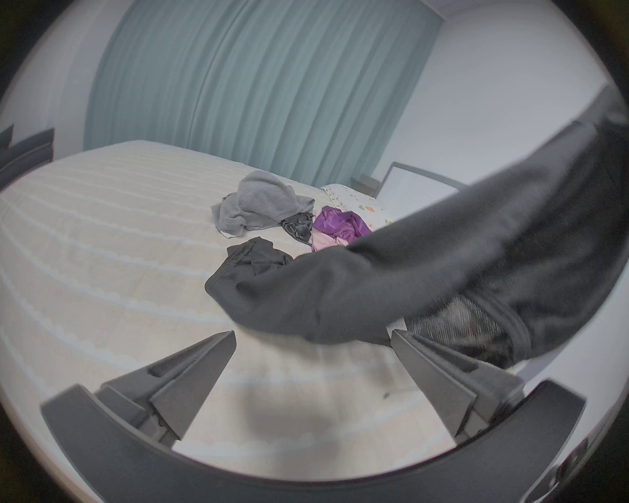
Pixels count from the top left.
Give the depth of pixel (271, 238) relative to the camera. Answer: 41.0 cm
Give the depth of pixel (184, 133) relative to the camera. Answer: 105.3 cm
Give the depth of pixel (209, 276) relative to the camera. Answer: 24.3 cm
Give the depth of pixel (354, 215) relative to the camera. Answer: 43.6 cm
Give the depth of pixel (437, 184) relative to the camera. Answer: 79.9 cm
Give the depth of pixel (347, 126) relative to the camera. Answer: 128.4 cm
